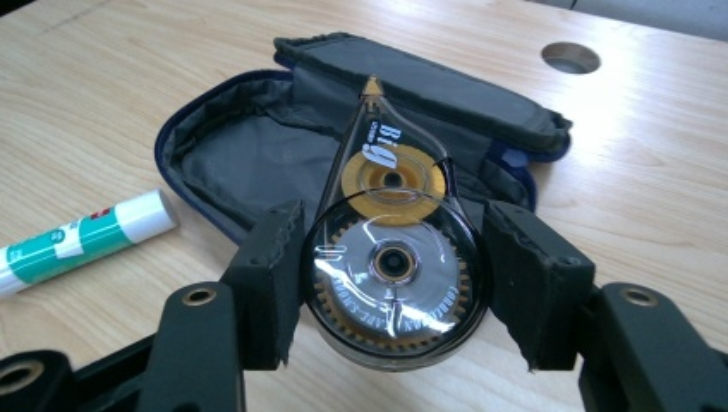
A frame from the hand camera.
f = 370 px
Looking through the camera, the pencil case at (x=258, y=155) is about 0.25 metres away.
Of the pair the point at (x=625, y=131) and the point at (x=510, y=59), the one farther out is the point at (x=510, y=59).
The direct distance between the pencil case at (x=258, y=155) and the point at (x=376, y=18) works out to 0.21 metres.
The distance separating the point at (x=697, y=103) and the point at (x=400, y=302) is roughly 0.33 metres.
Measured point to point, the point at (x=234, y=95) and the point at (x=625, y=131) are 0.28 metres apart.
